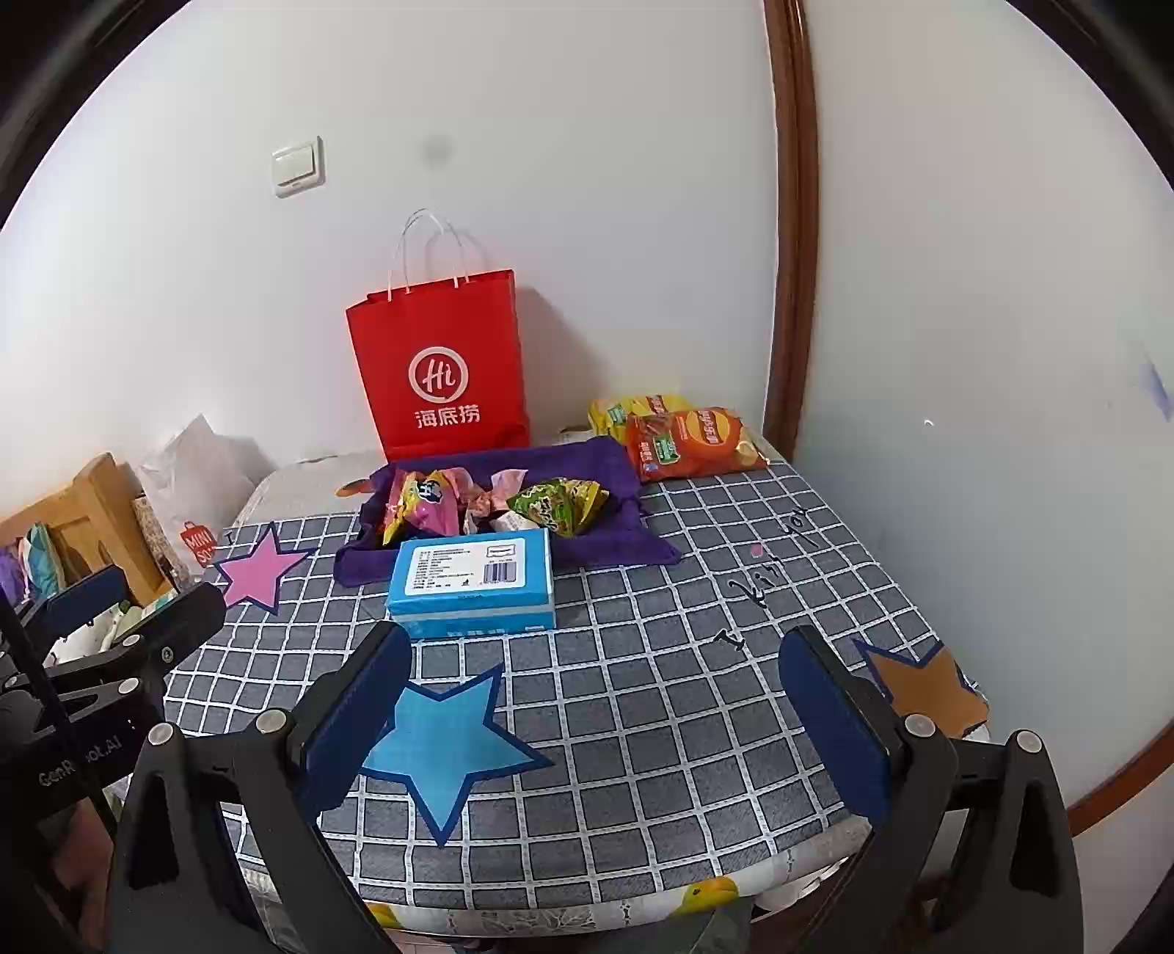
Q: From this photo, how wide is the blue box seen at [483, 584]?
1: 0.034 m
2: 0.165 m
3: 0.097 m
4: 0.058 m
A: 3
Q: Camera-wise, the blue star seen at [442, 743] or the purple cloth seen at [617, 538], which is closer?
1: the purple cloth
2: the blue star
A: 2
